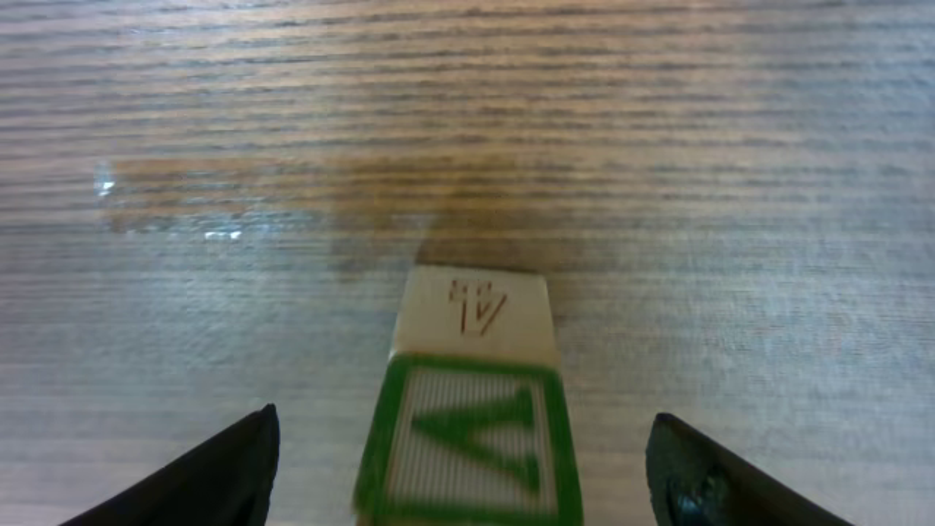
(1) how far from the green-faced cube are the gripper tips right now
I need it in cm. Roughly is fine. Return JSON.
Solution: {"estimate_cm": 3}
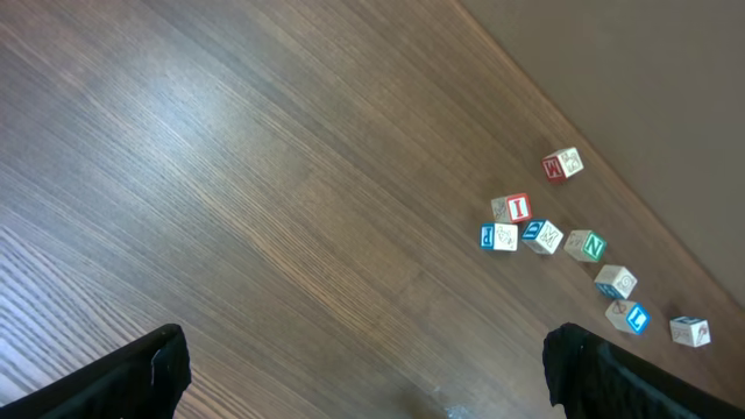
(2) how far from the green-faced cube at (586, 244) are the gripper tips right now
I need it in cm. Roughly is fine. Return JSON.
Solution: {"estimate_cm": 45}
